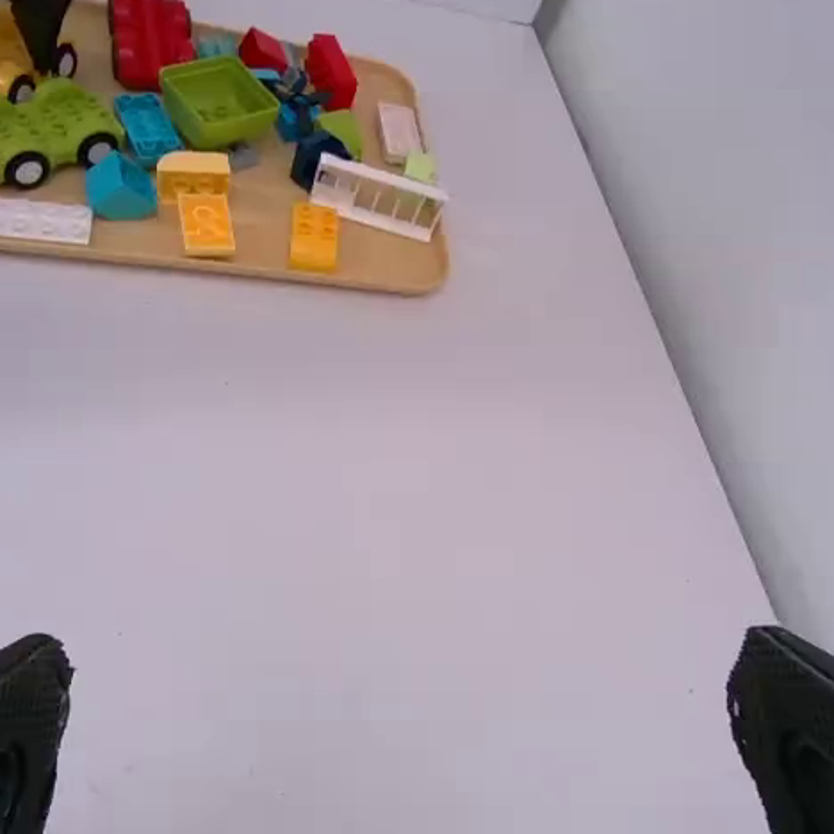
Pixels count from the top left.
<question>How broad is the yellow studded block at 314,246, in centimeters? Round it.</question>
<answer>3cm</answer>
